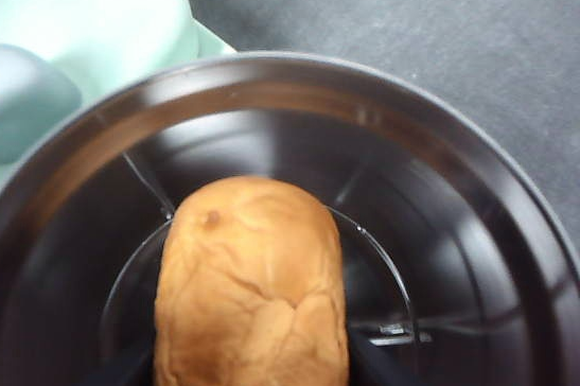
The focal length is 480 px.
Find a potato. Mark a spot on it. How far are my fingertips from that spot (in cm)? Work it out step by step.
Where the fingertips would meet: at (253, 343), depth ≈ 12.3 cm
Potato: at (250, 335), depth ≈ 9.3 cm
Forward = object depth − fingertip depth = 9.3 − 12.3 = -3.0 cm
Right of the fingertips ≈ -0.1 cm
Down from the fingertips ≈ -0.9 cm
Total distance = √(forward² + right² + down²) = √((-3.0)² + (-0.1)² + (-0.9)²) = 3.1 cm
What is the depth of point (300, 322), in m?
0.096
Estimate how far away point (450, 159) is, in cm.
11.5
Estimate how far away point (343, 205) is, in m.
0.142
